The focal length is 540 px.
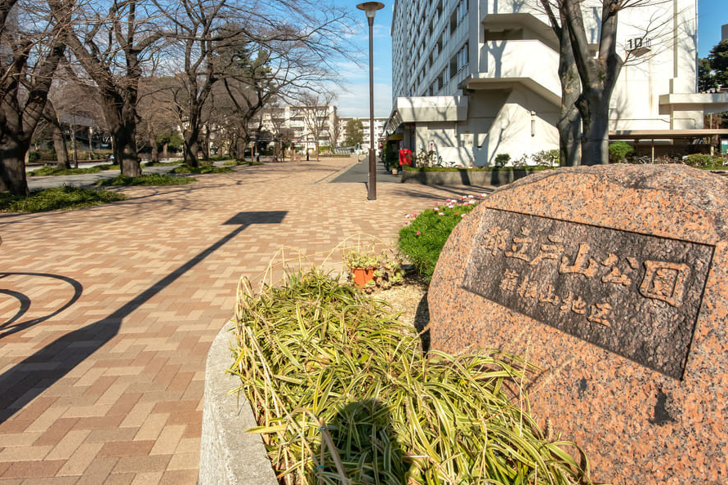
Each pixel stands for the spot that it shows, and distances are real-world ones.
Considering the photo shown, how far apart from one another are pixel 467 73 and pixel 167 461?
27077 mm

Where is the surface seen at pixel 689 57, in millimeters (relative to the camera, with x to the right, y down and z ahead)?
(15565, -8857, 25601)

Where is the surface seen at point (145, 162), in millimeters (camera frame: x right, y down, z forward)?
(-19698, -7191, 48542)

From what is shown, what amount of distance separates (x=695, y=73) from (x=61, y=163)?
124 feet

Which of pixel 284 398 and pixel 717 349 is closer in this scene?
pixel 717 349

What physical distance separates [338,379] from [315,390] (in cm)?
14

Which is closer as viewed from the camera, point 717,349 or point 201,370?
point 717,349

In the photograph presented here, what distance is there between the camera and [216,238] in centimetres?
956

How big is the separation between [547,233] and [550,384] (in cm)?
74

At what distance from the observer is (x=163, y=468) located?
295 cm

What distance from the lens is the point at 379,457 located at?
1979mm

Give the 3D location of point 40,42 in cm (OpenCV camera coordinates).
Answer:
(-777, -480, 1294)

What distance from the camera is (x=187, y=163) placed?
3445 cm

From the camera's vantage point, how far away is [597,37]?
24352 mm

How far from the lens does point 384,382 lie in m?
2.39

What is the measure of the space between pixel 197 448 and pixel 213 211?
11.2 m

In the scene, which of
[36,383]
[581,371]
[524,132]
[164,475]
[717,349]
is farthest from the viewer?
[524,132]

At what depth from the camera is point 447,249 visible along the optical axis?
10.9 ft

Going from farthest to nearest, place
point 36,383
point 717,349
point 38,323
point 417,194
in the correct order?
point 417,194
point 38,323
point 36,383
point 717,349

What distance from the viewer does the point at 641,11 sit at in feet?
84.0

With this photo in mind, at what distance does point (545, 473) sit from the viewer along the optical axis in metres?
1.90

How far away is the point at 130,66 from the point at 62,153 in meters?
22.0

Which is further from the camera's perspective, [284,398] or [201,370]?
[201,370]
